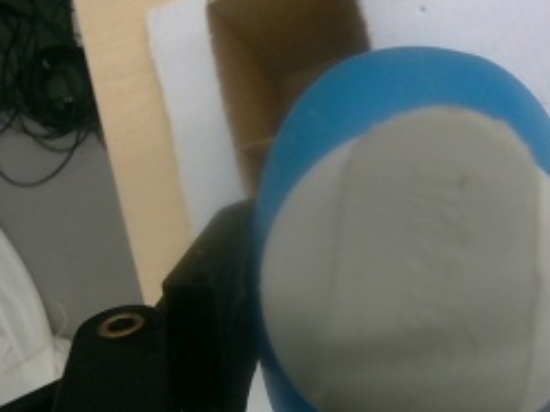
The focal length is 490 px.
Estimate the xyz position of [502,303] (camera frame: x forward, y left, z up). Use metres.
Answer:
(0.061, -0.031, -0.013)

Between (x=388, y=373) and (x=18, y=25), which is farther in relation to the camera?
(x=18, y=25)

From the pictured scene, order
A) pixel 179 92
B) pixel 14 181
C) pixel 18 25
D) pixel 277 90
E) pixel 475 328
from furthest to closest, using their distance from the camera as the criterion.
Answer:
pixel 14 181, pixel 18 25, pixel 179 92, pixel 277 90, pixel 475 328

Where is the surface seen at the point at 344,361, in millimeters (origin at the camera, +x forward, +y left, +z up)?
(66, -10, -22)

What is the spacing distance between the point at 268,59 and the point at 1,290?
3.946 feet

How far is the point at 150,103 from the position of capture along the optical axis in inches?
21.41

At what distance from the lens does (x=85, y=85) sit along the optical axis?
1.269 metres

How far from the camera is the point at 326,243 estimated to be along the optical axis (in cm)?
6.7

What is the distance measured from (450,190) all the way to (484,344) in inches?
0.85

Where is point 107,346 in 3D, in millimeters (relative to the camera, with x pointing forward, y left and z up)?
(71, 23, -20)

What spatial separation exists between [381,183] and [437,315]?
0.064 feet

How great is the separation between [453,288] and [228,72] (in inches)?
11.60

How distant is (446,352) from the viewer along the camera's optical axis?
63 millimetres

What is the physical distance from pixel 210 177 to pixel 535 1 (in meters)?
0.350

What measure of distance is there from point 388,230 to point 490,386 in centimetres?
2.6

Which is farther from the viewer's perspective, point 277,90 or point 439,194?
point 277,90

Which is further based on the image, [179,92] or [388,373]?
[179,92]

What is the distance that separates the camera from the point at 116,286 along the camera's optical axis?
51.33 inches

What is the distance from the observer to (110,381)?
0.209 ft

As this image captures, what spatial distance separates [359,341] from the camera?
66 mm

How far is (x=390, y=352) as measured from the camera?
0.065 m

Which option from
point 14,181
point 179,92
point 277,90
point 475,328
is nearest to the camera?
point 475,328

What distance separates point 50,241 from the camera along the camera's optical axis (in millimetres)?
1373
